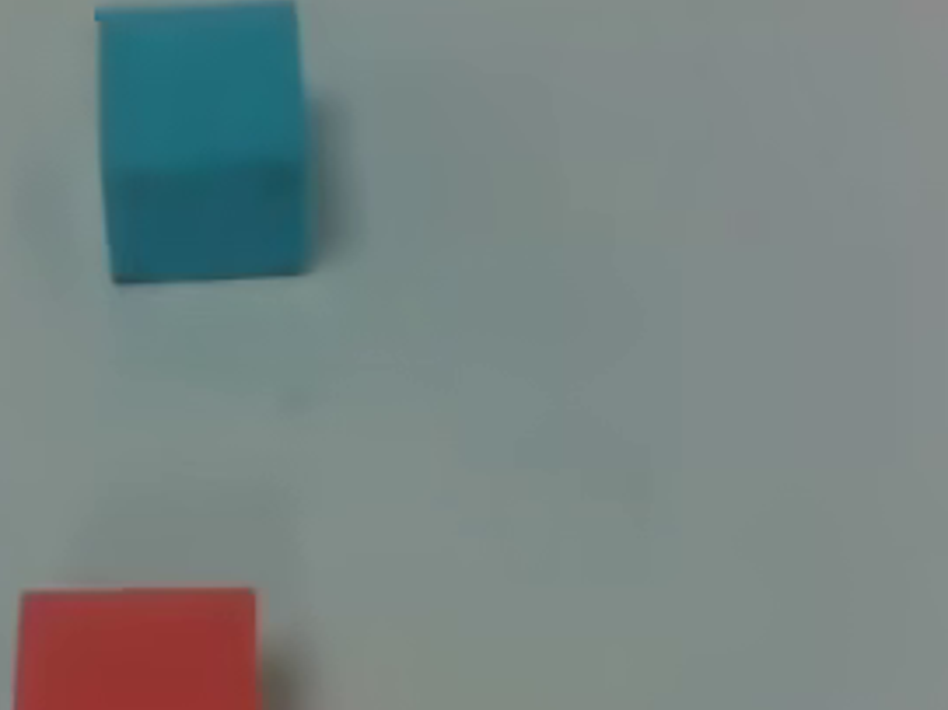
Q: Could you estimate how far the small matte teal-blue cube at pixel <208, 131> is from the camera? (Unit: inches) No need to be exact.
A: 15
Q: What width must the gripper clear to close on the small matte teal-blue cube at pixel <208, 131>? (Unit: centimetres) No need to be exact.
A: 4
